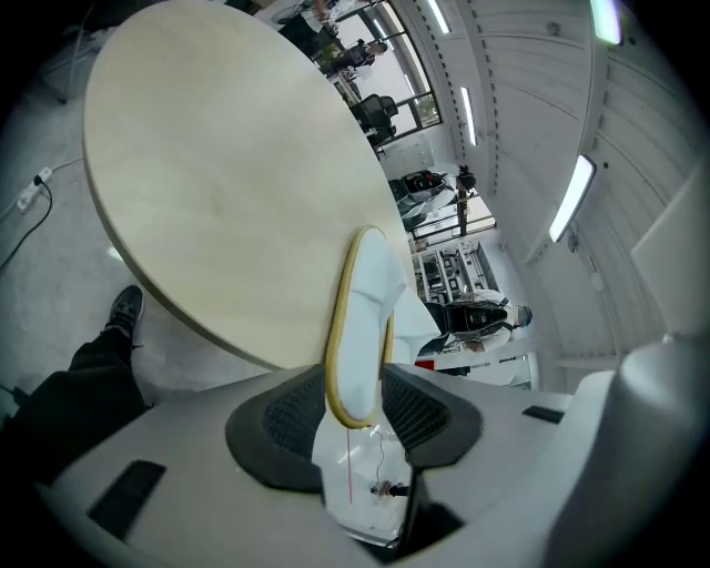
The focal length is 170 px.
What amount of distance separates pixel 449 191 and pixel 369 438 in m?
2.832

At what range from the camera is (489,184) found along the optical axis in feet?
9.970

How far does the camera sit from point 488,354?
2.269m

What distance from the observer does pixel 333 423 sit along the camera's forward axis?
1.092 m

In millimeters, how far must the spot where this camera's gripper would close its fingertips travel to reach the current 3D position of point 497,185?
4959

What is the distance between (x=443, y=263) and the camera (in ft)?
9.964

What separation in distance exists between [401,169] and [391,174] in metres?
0.339

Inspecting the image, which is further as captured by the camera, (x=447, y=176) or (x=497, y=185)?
(x=497, y=185)

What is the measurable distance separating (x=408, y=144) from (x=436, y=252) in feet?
10.406

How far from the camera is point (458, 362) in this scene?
2.483 m

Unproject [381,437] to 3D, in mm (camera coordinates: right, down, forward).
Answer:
(320, 1917, 1658)

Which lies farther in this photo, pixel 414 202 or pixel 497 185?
pixel 497 185

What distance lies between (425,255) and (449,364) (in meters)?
2.186

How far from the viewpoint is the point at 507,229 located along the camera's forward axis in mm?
2940

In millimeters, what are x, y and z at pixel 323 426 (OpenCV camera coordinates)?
(-234, 1032, 996)

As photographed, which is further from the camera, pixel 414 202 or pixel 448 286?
pixel 448 286

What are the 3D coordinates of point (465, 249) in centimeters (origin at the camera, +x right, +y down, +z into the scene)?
(214.8, -70.5, 290.8)

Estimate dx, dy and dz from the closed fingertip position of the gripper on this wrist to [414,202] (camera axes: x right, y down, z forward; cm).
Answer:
(62.5, -94.4, 153.6)

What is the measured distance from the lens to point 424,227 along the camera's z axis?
7650mm

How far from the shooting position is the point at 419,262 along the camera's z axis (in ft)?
10.709

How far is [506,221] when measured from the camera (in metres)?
2.933

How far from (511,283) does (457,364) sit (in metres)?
6.160

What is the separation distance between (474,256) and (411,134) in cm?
396.0
